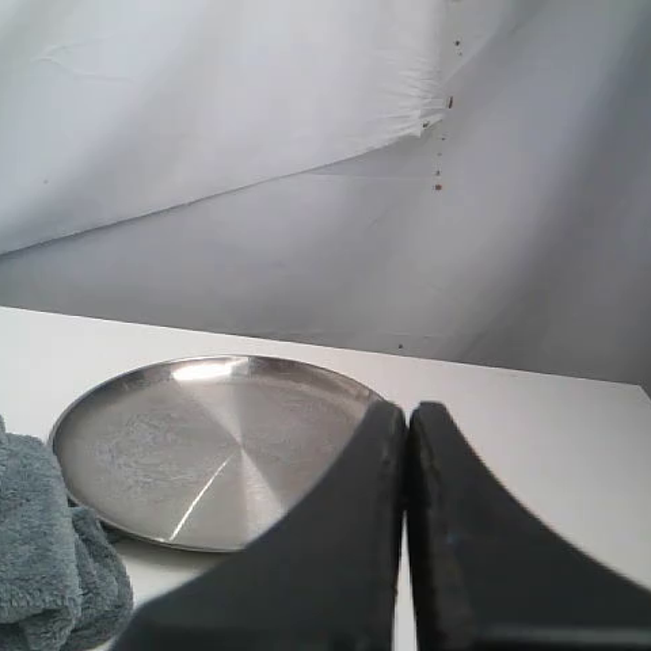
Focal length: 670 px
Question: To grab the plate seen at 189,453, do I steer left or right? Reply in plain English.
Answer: It's left for the plate seen at 189,453.

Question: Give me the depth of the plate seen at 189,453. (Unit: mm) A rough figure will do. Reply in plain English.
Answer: Maybe 503 mm.

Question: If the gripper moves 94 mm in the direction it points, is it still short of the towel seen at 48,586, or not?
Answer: yes

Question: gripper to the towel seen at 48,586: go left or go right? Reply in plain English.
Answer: Left, that's it.

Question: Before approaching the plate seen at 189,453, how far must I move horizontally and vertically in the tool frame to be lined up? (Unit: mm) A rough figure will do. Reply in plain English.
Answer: Shift 154 mm left and 211 mm down.

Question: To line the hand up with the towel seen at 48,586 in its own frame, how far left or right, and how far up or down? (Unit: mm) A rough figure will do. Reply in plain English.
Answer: It's 152 mm left and 147 mm down.

